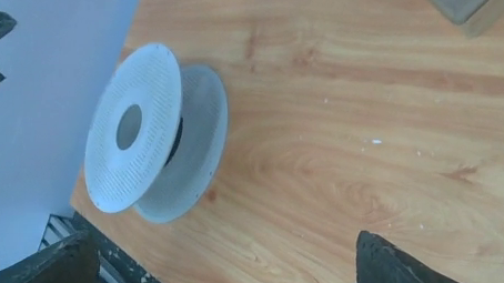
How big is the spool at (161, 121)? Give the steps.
True span ≈ 15.0 cm
Edge pixels: (134, 206), (180, 67)
Apparent span = sqrt((180 - 134)^2 + (206 - 67)^2) = 146 px
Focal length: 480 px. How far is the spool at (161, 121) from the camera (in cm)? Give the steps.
Distance = focal length * true span / apparent span = 480 * 15.0 / 146 = 49.3 cm
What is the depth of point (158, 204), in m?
0.574
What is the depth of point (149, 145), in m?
0.497
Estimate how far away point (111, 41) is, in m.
0.779
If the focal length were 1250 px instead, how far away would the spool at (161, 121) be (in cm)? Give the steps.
Distance = focal length * true span / apparent span = 1250 * 15.0 / 146 = 128.4 cm
